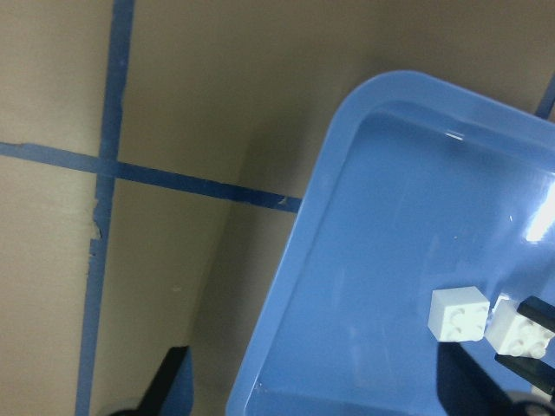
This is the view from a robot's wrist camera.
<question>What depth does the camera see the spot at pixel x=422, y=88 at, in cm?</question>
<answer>19.7 cm.</answer>
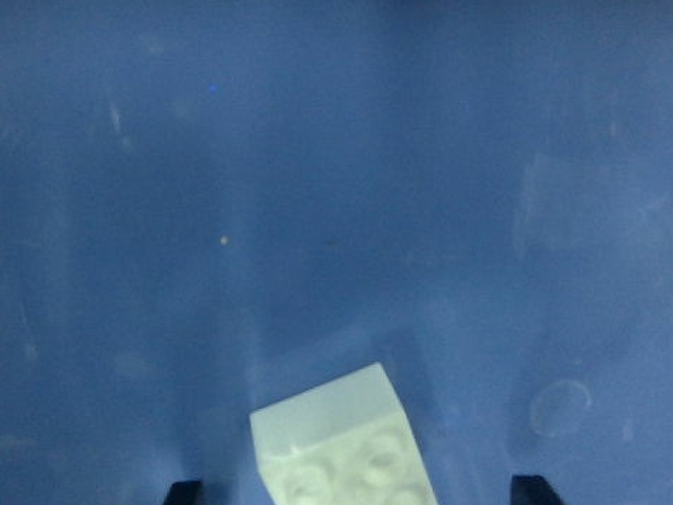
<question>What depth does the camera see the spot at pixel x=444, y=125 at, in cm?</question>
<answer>13.2 cm.</answer>
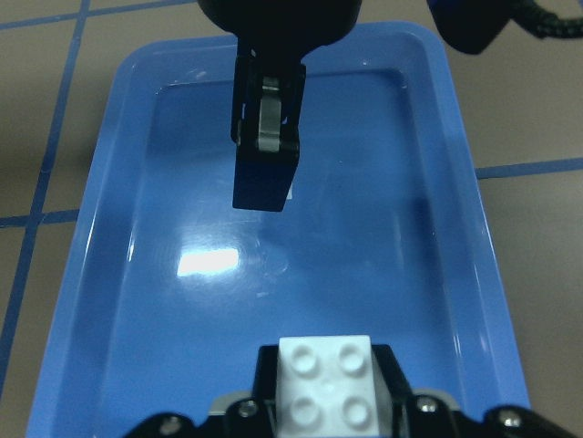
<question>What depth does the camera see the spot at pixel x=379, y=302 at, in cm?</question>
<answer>27.1 cm.</answer>
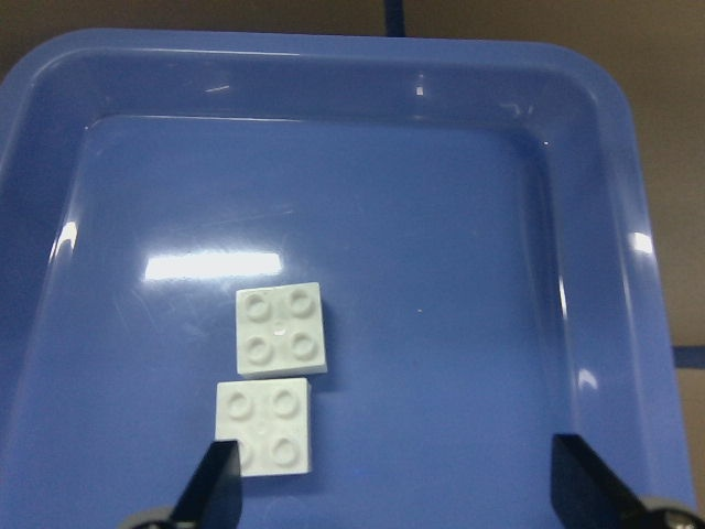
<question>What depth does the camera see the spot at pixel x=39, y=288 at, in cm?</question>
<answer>21.4 cm.</answer>
